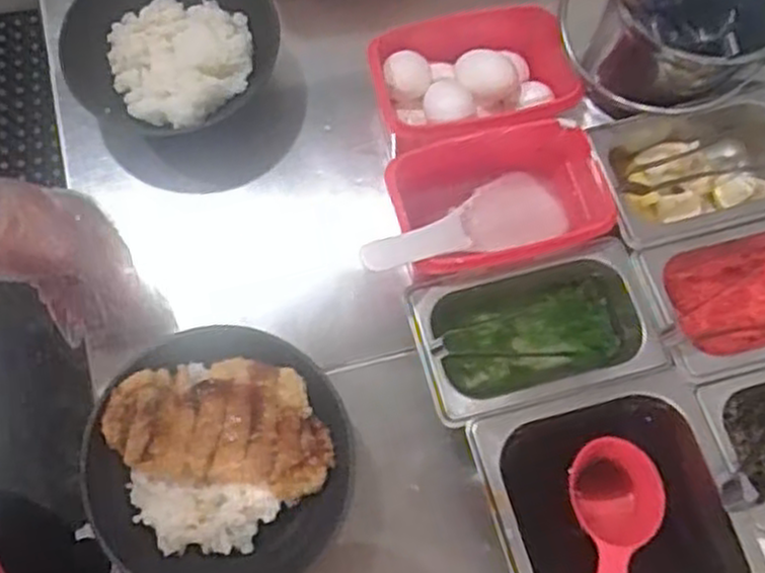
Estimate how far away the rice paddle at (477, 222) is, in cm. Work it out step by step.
Edge pixels: (359, 255), (562, 204)
Physical size ~ 16.3 cm
Size in pixels = sqrt((562 - 359)**2 + (255 - 204)**2) = 209 px
Focal length ~ 780 px
Depth = focal length * physical size / size in pixels = 780 * 16.3 / 209 = 60.8 cm
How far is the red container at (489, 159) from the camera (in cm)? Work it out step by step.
Edge pixels: (400, 232), (605, 175)
Physical size ~ 17.0 cm
Size in pixels = sqrt((605 - 400)**2 + (232 - 175)**2) = 213 px
Depth = focal length * physical size / size in pixels = 780 * 17.0 / 213 = 62.3 cm
